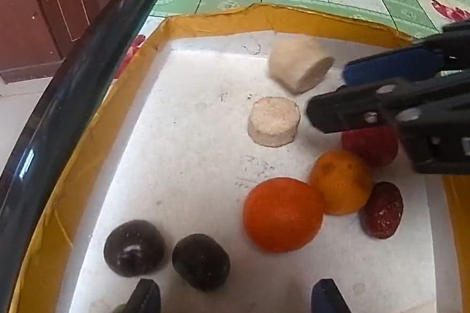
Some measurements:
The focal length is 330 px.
Operator: Splitting the image down the middle and listing items per half, on which half's list, right or left, does the small dark fruit located at (x=134, y=248) appear?
Robot: Left
Operator: In a mirror-image copy of this picture, where would the small dark fruit located at (x=134, y=248) be relative to the bright orange located at (x=282, y=212): right or left?
Robot: Right
